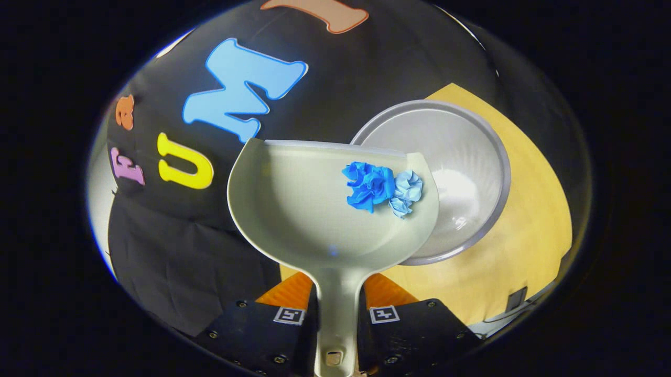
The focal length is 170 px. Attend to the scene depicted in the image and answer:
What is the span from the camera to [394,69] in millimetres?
327

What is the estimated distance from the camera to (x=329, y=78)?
0.343 metres

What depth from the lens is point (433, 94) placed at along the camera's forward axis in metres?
0.364

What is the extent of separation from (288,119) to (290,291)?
481 mm

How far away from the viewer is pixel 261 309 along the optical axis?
0.063m

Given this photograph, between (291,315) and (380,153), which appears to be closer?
(291,315)

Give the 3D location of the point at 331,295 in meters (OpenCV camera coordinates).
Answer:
(-0.004, 0.079, 0.094)

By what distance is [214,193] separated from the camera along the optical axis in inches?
25.30

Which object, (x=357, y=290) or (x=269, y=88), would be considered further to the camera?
(x=269, y=88)

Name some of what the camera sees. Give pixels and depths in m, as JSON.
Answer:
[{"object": "dustpan", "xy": [325, 209], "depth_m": 0.163}]

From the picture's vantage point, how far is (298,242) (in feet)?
0.475

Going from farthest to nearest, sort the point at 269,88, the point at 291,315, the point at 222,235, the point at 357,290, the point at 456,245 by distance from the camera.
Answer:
the point at 222,235, the point at 269,88, the point at 456,245, the point at 357,290, the point at 291,315

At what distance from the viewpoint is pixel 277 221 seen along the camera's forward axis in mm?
150

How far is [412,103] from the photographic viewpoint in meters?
0.248

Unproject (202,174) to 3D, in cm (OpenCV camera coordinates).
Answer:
(-54.8, -8.6, 52.4)

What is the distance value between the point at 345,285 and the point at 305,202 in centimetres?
9.6

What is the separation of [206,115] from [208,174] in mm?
299

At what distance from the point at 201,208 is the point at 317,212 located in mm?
905
